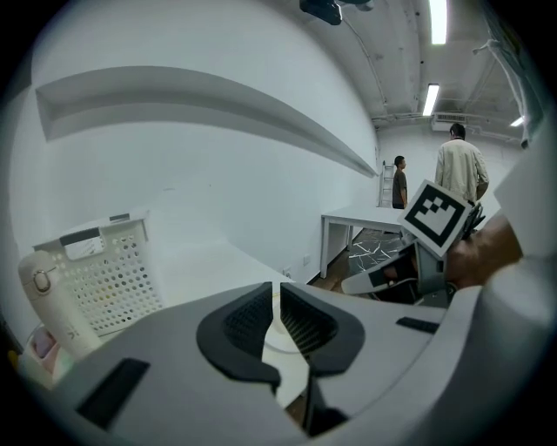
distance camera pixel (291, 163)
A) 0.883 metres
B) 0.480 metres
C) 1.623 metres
A
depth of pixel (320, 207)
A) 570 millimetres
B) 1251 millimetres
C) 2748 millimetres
B
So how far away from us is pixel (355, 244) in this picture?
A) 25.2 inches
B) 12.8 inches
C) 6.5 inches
A
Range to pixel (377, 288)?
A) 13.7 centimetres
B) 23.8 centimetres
A
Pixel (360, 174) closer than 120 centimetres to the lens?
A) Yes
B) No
B
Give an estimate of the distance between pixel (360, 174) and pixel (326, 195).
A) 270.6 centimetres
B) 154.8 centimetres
B
